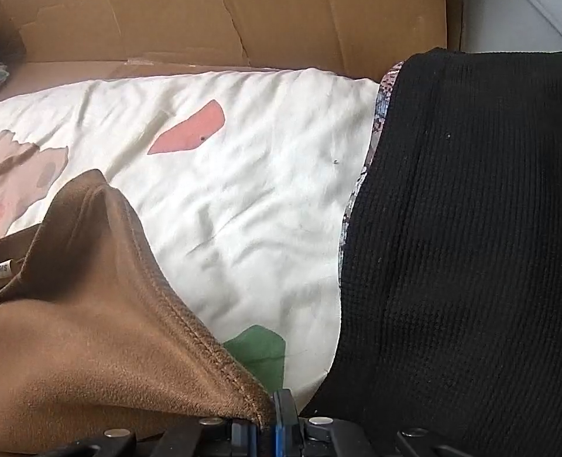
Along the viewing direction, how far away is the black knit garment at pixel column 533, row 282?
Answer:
15.1 centimetres
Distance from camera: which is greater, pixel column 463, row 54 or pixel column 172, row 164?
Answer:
pixel column 172, row 164
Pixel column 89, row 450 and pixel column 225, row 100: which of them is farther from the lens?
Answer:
pixel column 225, row 100
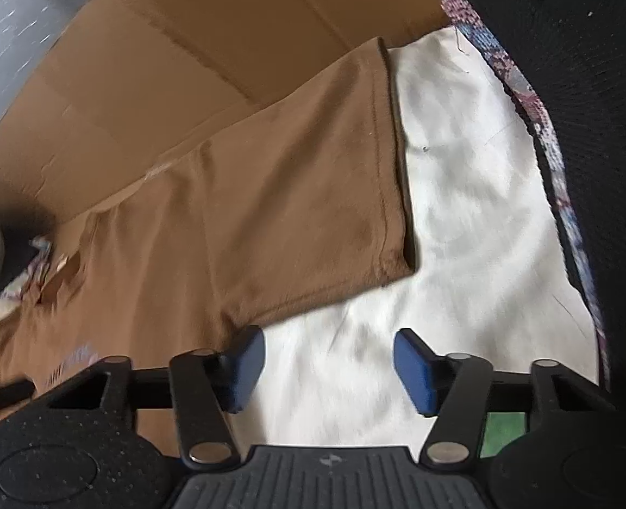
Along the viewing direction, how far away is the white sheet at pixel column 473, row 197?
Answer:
21.0 centimetres
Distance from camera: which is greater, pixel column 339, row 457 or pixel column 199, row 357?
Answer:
pixel column 199, row 357
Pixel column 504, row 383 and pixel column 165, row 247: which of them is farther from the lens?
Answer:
pixel column 165, row 247
